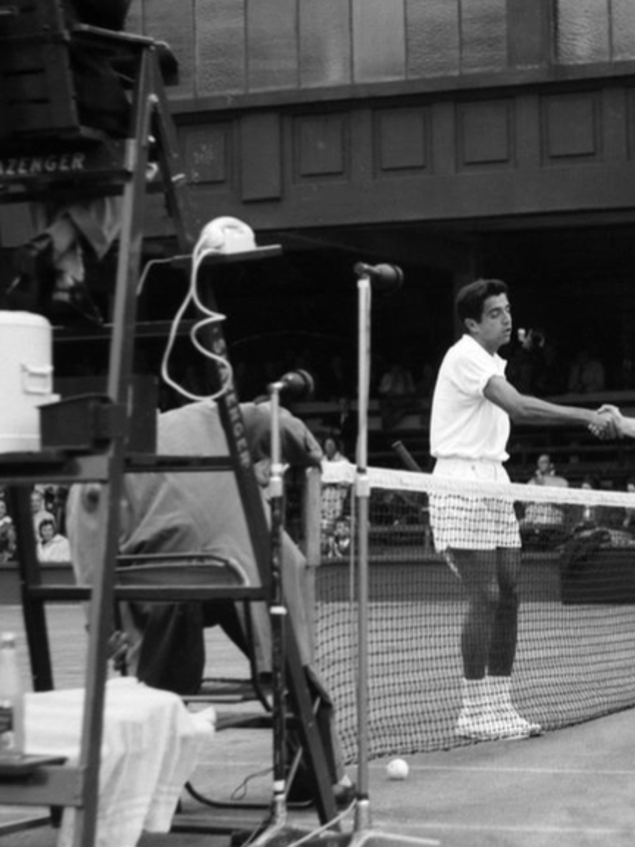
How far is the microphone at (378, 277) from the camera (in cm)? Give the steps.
Edges: (355, 275), (403, 275)
True size across the line of sight ≈ 16.3 cm
Size in the image = 403 - 355 = 48 px
Focal length ≈ 2050 px
Depth = focal length * true size / size in the image = 2050 * 16.3 / 48 = 696.1 cm
